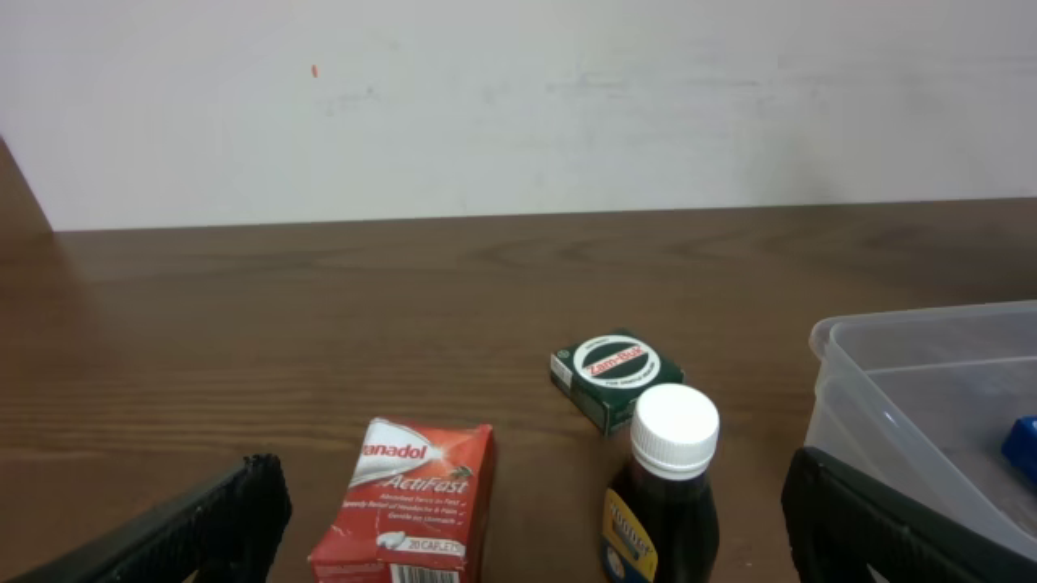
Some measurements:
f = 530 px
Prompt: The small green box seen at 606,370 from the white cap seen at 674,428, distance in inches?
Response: I'd say 6.2 inches.

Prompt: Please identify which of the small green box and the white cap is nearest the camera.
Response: That would be the white cap.

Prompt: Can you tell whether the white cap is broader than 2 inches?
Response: No

